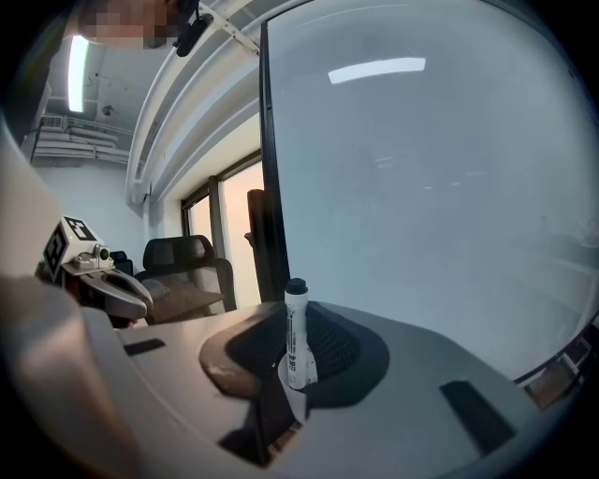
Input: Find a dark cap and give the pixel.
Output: (296, 286)
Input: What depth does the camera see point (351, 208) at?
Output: Its depth is about 4.6 inches.
